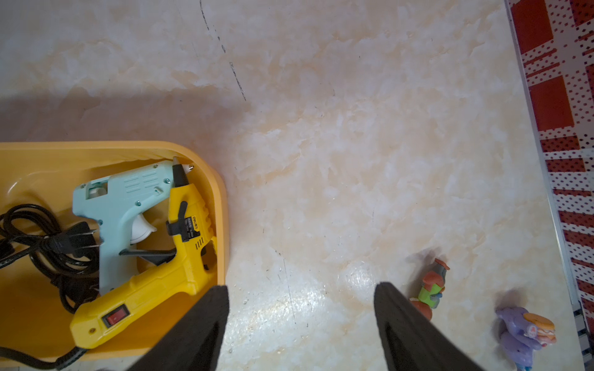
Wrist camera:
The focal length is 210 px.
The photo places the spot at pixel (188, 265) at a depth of 20.4 cm.
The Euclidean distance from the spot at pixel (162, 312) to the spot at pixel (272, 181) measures 16.4 cm.
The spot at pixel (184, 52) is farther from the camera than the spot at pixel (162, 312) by 3.5 cm.
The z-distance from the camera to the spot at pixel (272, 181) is 24.9 cm.
